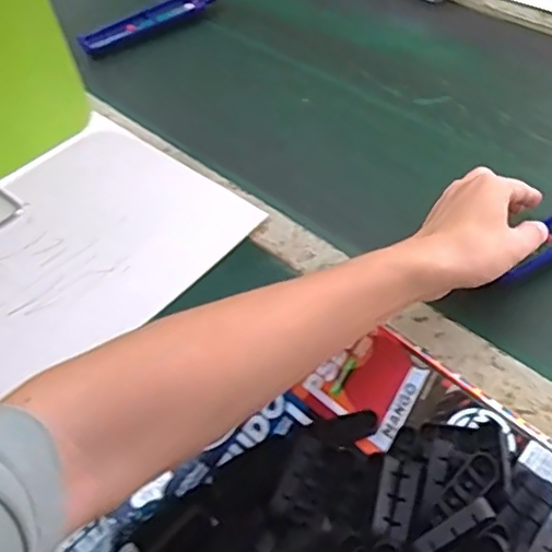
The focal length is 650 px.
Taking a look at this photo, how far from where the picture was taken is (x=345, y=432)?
41.9cm

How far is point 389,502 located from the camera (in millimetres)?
361

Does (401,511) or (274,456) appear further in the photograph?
(274,456)

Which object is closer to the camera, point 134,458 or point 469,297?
point 134,458

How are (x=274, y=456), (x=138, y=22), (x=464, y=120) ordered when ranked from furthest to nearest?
(x=138, y=22), (x=464, y=120), (x=274, y=456)

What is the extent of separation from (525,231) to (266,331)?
21.6 cm

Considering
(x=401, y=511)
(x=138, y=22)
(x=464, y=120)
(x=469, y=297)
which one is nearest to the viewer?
(x=401, y=511)

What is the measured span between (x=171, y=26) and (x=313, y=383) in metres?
0.53

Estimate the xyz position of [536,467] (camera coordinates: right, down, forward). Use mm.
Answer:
(158, 114, 394)

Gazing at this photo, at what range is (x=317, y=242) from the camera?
543 mm

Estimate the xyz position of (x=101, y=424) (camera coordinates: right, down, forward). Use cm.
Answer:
(-7.5, 6.4, 32.2)

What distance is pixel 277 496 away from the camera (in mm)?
385

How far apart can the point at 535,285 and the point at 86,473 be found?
0.36m

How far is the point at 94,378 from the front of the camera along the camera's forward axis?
0.32m

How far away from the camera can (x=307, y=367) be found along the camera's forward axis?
38.9cm

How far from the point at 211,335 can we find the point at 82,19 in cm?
78.2

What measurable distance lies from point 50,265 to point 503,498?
0.39m

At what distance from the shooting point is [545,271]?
0.52 meters

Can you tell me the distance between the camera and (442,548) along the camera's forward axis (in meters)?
0.34

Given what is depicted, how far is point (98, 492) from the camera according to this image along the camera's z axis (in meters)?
0.33

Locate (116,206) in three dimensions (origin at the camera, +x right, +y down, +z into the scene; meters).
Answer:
(-0.133, -0.063, 0.580)

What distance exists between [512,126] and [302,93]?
0.730 ft

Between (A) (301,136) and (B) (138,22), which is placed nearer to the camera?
(A) (301,136)
